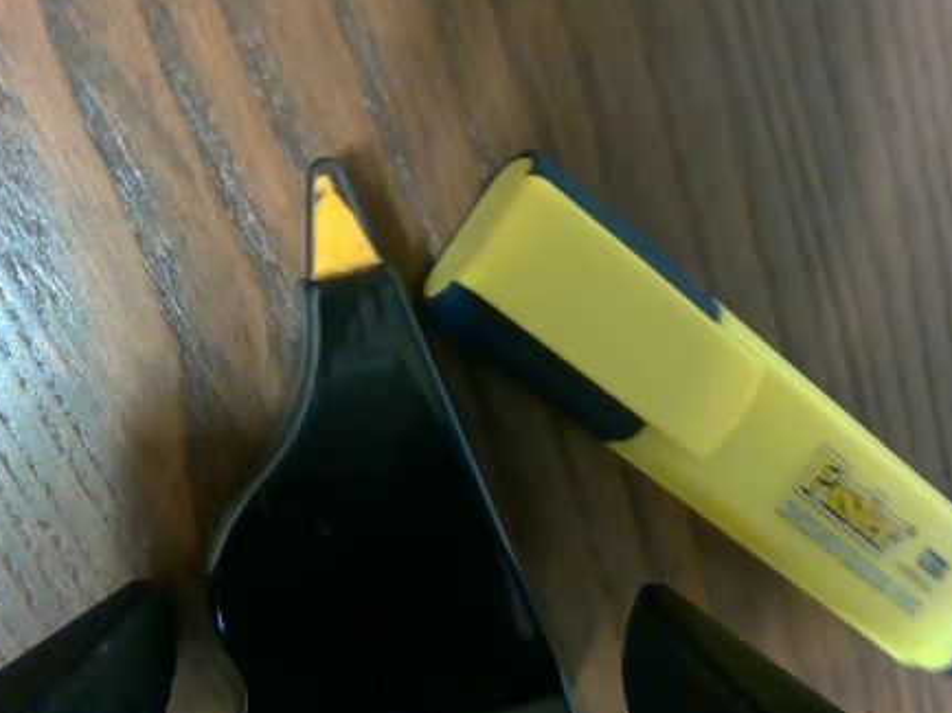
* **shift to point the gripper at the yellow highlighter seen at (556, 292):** right 2.0cm, then up 4.3cm
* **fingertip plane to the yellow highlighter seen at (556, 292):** 0.9cm
